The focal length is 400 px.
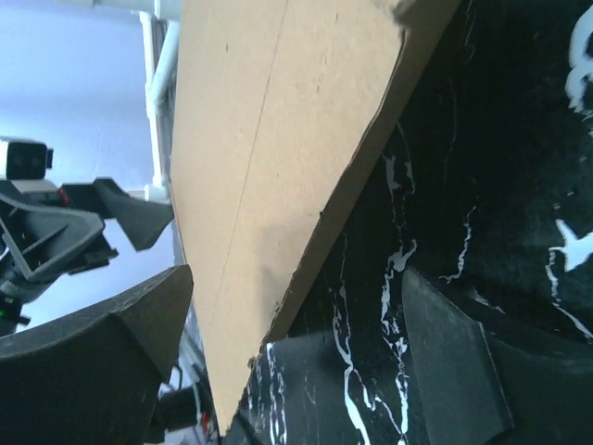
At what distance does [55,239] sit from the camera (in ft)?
1.201

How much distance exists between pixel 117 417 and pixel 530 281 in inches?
4.72

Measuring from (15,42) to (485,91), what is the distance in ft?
3.108

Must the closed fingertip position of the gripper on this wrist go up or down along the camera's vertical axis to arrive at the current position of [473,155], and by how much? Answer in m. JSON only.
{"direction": "up", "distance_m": 0.043}

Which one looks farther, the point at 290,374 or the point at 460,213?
the point at 290,374

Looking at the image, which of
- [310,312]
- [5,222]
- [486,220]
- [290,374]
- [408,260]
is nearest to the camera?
[486,220]

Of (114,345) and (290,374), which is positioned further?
(290,374)

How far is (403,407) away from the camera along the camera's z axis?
185 millimetres

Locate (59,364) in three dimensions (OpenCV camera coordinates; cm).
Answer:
(-4.0, 2.4, 6.9)

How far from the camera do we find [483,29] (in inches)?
5.18

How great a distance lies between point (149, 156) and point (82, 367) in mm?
880

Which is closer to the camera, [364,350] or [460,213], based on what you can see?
[460,213]

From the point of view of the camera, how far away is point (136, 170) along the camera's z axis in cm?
88.2

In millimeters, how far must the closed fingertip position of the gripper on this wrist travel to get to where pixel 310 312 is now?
128

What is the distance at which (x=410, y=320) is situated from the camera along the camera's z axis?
0.410 feet

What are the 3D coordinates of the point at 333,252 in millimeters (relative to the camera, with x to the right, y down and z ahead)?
(22, 18, 237)

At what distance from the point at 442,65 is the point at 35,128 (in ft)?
2.886

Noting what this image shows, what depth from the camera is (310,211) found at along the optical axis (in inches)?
5.22

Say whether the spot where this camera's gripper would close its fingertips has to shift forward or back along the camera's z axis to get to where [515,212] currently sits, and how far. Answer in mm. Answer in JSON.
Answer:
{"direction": "back", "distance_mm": 24}

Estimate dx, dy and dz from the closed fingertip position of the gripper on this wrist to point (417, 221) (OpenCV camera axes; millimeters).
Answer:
(52, -20, 19)

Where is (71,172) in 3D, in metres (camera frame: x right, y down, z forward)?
(-0.456, -0.101, 0.834)

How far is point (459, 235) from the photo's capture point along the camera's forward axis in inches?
5.81

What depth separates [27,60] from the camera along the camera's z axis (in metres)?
0.803

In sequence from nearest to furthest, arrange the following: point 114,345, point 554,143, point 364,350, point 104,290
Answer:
point 114,345
point 554,143
point 364,350
point 104,290

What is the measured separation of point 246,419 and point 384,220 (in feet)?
1.190

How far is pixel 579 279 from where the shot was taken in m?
0.108

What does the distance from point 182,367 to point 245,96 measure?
0.754m
